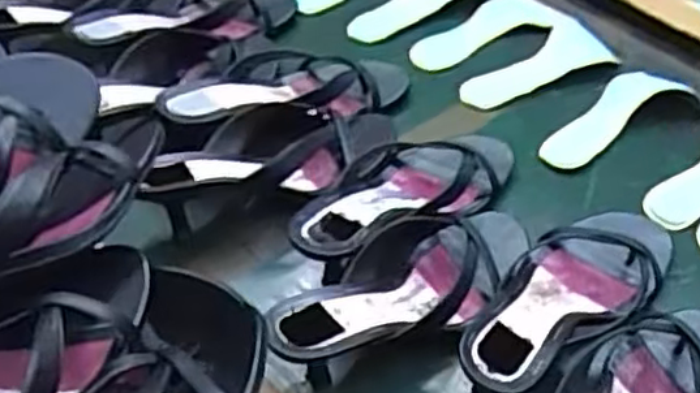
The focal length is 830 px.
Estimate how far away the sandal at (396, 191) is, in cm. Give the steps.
Endpoints: (289, 225), (512, 150)
Physical size ≈ 18.8 cm
Size in pixels = √((512 − 289)² + (225 − 150)²) = 235 px
Distance = focal length × physical size ÷ size in pixels = 830 × 18.8 ÷ 235 = 66.4 cm
